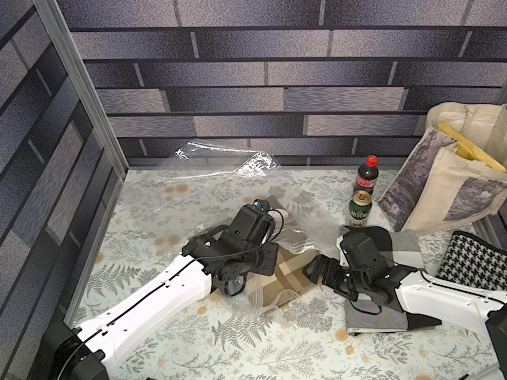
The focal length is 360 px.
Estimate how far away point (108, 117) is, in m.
1.111
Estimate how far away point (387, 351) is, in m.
0.853
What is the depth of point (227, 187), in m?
1.184
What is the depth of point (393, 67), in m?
1.002
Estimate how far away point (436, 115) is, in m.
1.032
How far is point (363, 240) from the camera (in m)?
0.713
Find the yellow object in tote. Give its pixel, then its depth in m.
(462, 147), 0.933 m
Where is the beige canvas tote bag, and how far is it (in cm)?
(470, 155), 92.0 cm
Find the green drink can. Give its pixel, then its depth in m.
(360, 205), 0.992 m
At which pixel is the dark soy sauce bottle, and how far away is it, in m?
(367, 178), 1.070 m
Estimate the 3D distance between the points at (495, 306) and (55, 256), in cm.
95.6
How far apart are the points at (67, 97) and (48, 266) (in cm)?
44.5
